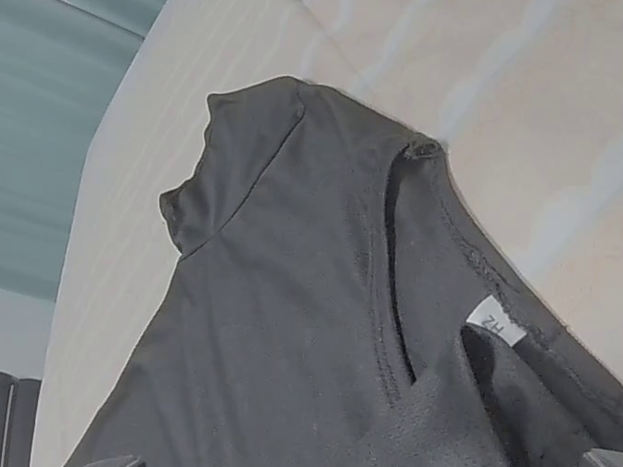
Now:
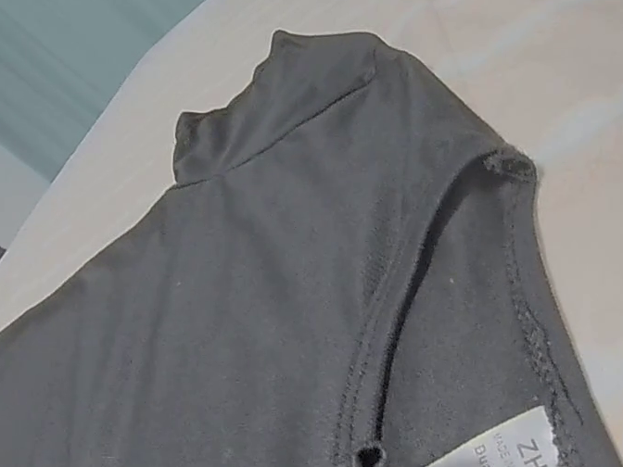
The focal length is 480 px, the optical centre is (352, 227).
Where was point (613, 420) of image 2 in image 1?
[539, 288]
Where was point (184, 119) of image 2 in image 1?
[164, 200]
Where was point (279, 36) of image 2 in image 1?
[213, 99]
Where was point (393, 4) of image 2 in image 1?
[295, 40]
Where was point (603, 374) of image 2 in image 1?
[524, 263]
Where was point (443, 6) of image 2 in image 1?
[335, 31]
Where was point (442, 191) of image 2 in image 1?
[384, 185]
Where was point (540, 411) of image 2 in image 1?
[491, 298]
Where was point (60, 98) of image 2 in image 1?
[26, 220]
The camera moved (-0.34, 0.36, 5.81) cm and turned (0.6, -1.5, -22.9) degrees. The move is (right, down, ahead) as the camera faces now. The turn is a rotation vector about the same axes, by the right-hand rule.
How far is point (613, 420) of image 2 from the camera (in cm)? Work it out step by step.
Same point in image 1: (539, 288)
Lens distortion: too large to triangulate
Depth ~ 9.1 cm
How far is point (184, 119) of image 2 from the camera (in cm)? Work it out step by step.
Same point in image 1: (164, 200)
Lens distortion: too large to triangulate
Depth ~ 37.9 cm
